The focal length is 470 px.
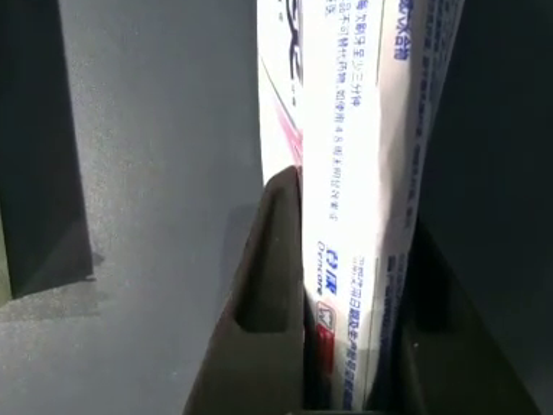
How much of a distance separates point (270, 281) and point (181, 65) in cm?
8.2

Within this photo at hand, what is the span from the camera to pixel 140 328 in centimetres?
15.1

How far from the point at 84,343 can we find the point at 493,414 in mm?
125

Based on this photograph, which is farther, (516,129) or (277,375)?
(516,129)

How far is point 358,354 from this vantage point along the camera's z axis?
0.075 metres

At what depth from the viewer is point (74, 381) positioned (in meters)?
0.151

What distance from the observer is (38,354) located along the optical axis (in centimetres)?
14.9

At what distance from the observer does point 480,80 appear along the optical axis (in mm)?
154

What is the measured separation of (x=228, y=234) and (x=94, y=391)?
6.6 centimetres

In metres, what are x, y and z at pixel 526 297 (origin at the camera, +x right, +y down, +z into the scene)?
(0.090, 0.032, 0.164)

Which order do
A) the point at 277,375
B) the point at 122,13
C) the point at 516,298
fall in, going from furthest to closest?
the point at 516,298, the point at 122,13, the point at 277,375

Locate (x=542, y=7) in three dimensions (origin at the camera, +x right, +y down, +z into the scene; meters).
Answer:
(0.089, -0.066, 0.150)

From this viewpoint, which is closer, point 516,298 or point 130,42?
point 130,42

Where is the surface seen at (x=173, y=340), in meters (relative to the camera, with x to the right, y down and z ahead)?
(-0.033, 0.043, 0.153)

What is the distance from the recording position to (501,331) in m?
0.165

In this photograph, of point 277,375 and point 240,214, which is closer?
point 277,375

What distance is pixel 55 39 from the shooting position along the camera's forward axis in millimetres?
139

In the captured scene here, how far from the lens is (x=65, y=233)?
14.5cm

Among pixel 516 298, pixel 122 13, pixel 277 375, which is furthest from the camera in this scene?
pixel 516 298

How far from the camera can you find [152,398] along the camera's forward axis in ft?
0.508

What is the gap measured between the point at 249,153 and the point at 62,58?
60mm

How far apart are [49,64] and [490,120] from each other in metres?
0.140
